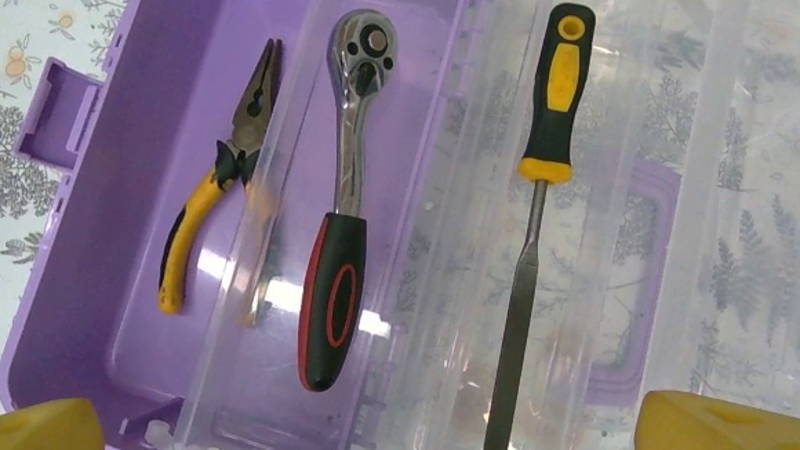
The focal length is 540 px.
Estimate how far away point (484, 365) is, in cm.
27.6
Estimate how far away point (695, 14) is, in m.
0.30
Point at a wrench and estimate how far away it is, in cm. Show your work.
Position in the image: (340, 257)
Edges: (326, 388), (367, 9)
Size in pixels = √((367 - 326)² + (388 - 9)²) = 381 px
Physical size ≈ 14.7 cm
Depth = focal length · physical size / size in pixels = 540 · 14.7 / 381 = 20.8 cm
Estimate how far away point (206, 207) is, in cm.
29.0
